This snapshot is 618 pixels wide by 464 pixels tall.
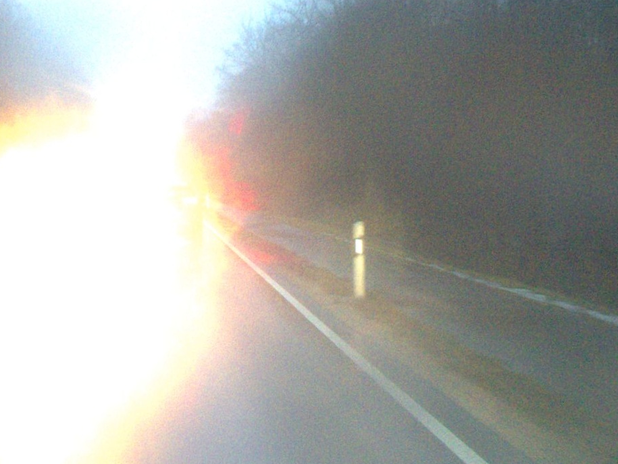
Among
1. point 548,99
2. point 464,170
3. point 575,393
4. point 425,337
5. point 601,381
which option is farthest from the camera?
point 464,170

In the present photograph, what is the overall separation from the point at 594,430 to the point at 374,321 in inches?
220

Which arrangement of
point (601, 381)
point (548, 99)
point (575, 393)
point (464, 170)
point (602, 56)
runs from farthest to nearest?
1. point (464, 170)
2. point (548, 99)
3. point (602, 56)
4. point (601, 381)
5. point (575, 393)

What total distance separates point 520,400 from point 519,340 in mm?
3324

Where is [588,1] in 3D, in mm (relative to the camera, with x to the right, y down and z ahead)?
(6040, -4783, 24311)

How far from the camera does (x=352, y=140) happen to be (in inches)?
2187

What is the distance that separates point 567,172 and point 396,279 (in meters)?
13.1

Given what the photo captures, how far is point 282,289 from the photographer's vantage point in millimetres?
16333

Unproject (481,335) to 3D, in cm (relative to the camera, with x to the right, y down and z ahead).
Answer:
(185, 105, 1211)

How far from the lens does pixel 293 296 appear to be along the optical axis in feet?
50.0

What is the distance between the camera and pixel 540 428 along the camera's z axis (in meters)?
7.48

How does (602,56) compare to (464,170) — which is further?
(464,170)

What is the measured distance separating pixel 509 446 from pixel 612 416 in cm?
110

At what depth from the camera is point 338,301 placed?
50.5ft

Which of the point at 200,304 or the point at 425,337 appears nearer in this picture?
the point at 425,337

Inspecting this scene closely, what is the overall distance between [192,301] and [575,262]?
363 inches

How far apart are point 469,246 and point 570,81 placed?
9.98 meters

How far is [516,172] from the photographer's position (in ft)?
98.4

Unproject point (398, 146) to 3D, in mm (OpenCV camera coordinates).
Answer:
(3799, -3479, 46942)

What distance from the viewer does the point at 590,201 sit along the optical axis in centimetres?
2367

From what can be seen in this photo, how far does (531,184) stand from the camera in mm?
29675

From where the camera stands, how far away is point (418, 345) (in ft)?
35.8

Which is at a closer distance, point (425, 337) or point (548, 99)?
point (425, 337)
